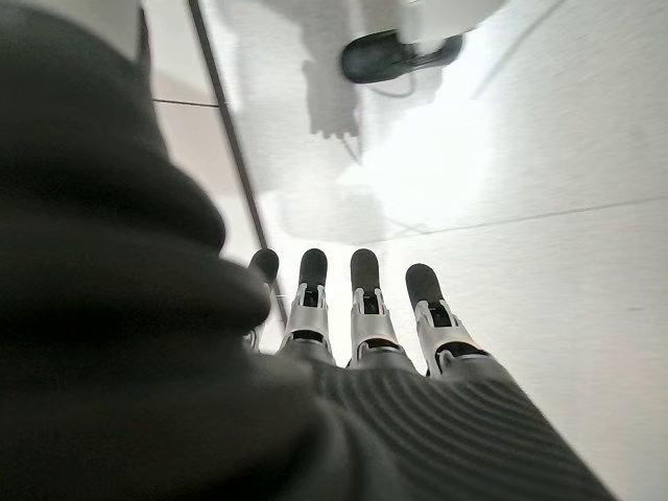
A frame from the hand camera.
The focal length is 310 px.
The 3D distance between the spot at x=590, y=64 and the spot at x=281, y=147 comes to 450 millimeters.
The camera is separated from the spot at x=658, y=313 by 480 millimeters.
From the lens, the spot at x=164, y=94 is about 382 millimeters away.
